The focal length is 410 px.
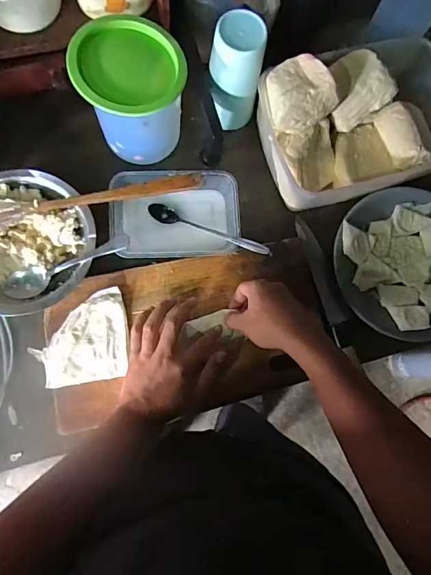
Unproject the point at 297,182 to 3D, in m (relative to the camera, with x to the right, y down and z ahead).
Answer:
(0.107, -0.137, 0.542)

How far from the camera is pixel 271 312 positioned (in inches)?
17.93

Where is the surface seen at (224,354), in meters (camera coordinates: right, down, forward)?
(0.012, 0.084, 0.517)

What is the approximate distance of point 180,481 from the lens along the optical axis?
1.274ft

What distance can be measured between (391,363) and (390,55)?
105.7 cm

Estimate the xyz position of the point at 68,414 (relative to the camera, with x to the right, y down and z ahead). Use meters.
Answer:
(-0.183, 0.157, 0.514)

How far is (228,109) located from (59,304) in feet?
1.154

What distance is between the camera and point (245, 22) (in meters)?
0.486

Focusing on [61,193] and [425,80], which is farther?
[425,80]

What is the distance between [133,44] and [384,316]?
463 millimetres

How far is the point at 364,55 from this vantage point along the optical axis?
0.529 meters

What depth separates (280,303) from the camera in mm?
460

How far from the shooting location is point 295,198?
565mm

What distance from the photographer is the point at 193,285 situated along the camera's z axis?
561 mm

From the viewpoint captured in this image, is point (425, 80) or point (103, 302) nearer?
point (103, 302)

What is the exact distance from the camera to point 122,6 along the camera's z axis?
48.8 cm

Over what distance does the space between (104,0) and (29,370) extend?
459 millimetres

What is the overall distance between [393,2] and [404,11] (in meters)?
0.020

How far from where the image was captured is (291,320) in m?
0.444

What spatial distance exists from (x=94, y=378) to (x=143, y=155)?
30.7cm

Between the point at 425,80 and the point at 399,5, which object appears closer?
the point at 399,5
